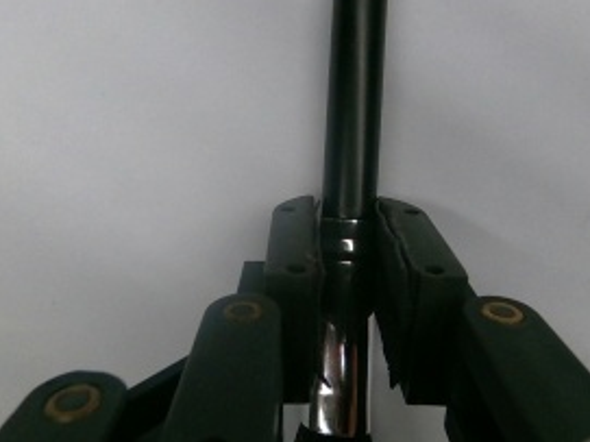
Camera distance of the surface at 541,53? No need to be exact.

106mm

Please tell me the depth of the surface at 458,186 as seen from the camera. No need to be exact.

107mm

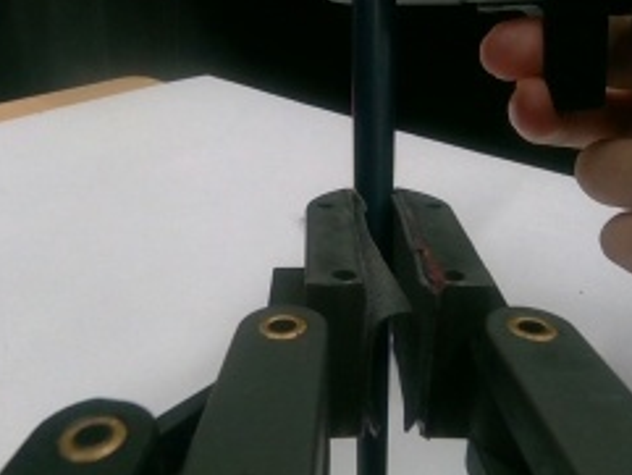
Camera distance of the surface at 604,38? No need to be exact.

150mm

Please tell me the depth of the surface at 292,360 as seen from the camera. No need to be exact.

62mm

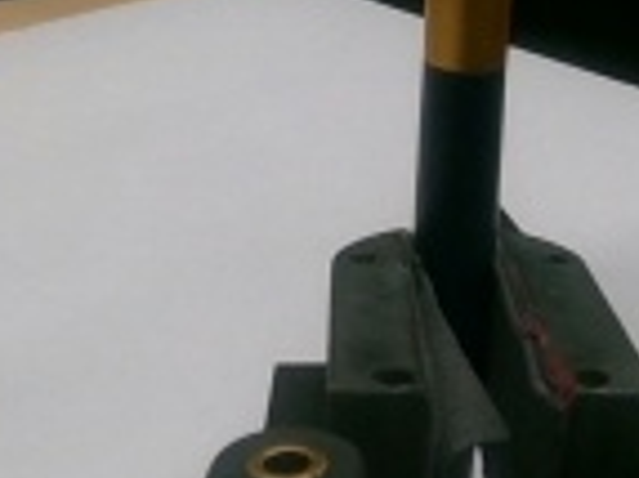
Camera distance of the surface at 180,373? No need to be exact.

263mm

Please tell me the depth of the surface at 583,230 as seen from the camera. No need to be exact.

356mm

